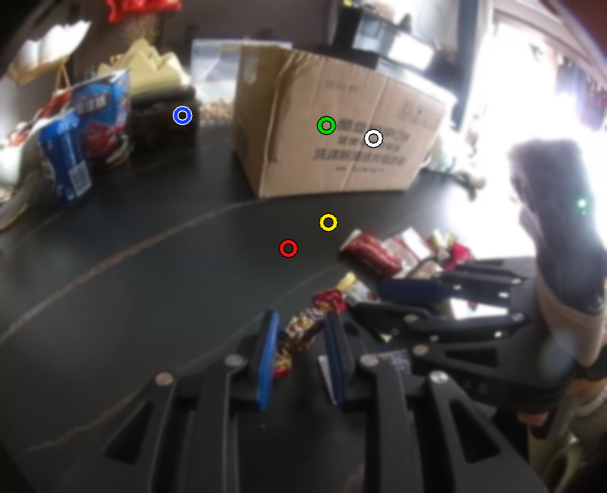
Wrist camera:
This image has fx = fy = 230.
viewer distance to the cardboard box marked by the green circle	0.185 meters
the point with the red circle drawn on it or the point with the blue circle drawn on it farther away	the point with the blue circle drawn on it
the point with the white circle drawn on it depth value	0.216 meters
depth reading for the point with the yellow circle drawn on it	0.232 meters
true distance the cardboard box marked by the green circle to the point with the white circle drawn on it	0.063 meters
